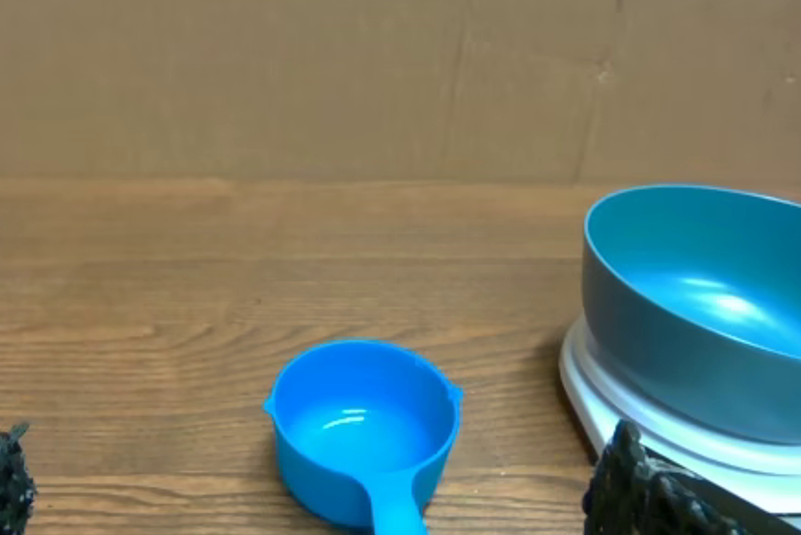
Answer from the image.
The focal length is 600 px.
Q: Which side of the fingers is the small blue scoop at pixel (362,403) on, and how far over, in cm? Tell me briefly.
A: Around 2.2 cm to the right.
Q: Work out how far the small blue scoop at pixel (362,403) is from the camera's viewpoint. Answer in cm. Answer in a sentence.
A: The depth is 32.0 cm.
Q: For the next grasp on the teal bowl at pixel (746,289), shift left or shift right? Tell me briefly.
A: Right, no doubt.
